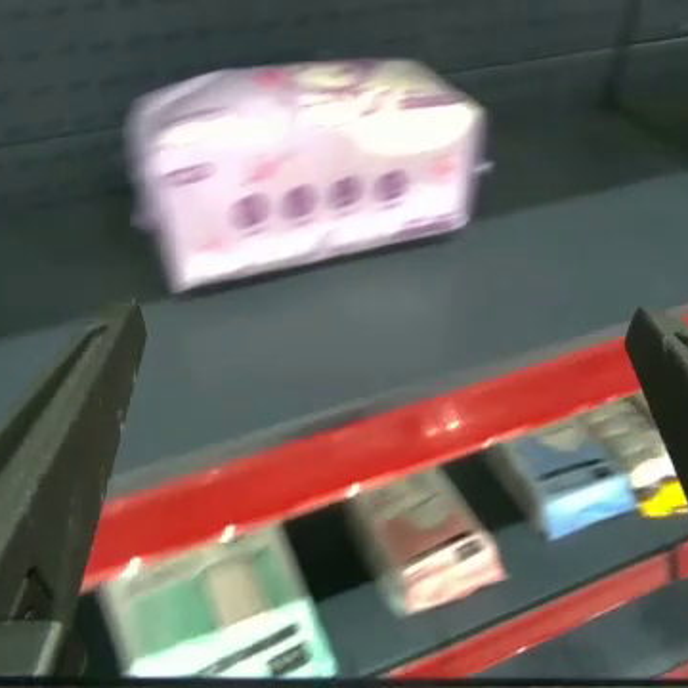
- Give an estimate of the overall length of the pink tissue pack at (302, 163).
- roughly 0.220 m
- How much jaw opening does the pink tissue pack at (302, 163) require?
- roughly 0.120 m
- Find the distance between the pink tissue pack at (302, 163) and the camera.
- roughly 0.383 m
